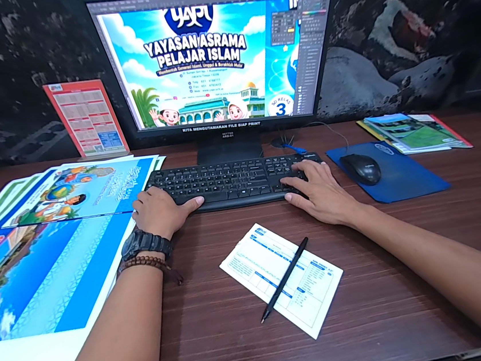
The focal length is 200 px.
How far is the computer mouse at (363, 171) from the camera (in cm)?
47.3
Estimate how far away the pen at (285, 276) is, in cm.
31.4
